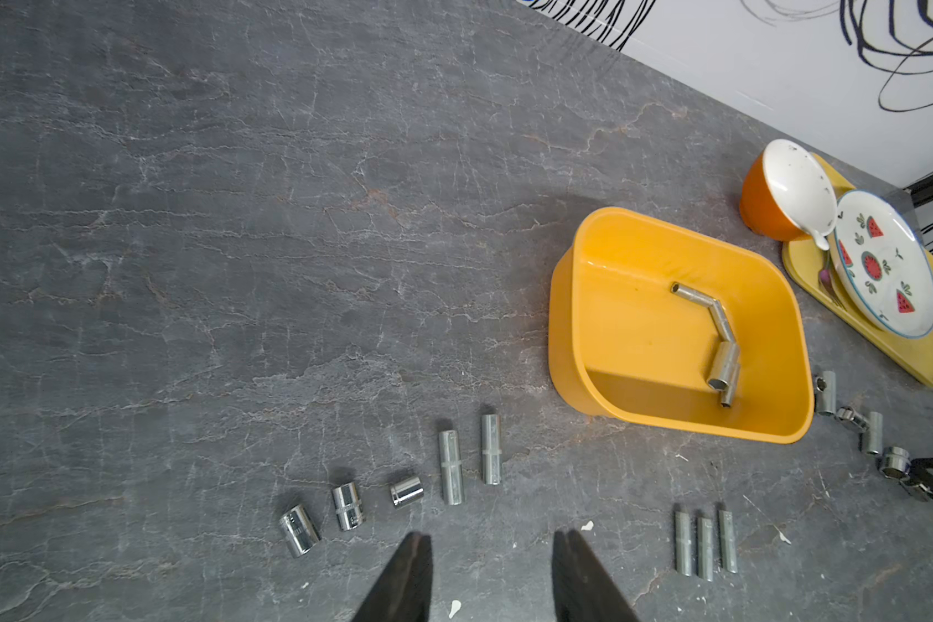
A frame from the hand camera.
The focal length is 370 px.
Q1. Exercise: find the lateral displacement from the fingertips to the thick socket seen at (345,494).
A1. Left: 93 mm.

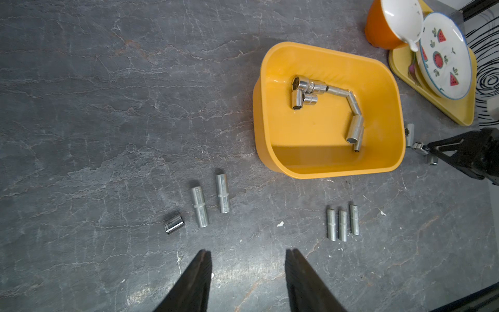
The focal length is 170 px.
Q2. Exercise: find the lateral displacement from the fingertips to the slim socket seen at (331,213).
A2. Right: 139 mm.

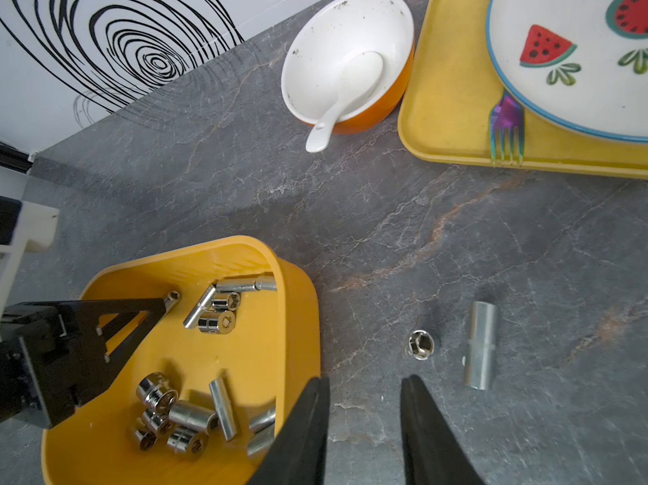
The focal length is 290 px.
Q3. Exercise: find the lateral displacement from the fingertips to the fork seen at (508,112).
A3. Right: 107 mm.

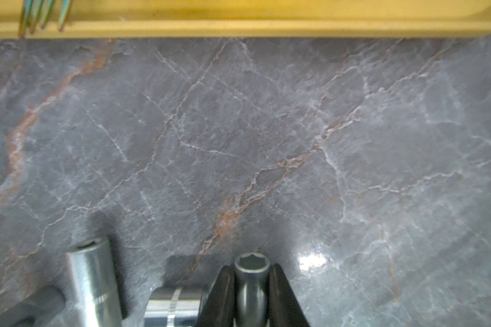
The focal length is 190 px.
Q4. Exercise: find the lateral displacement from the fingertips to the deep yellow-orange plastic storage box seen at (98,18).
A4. Left: 71 mm.

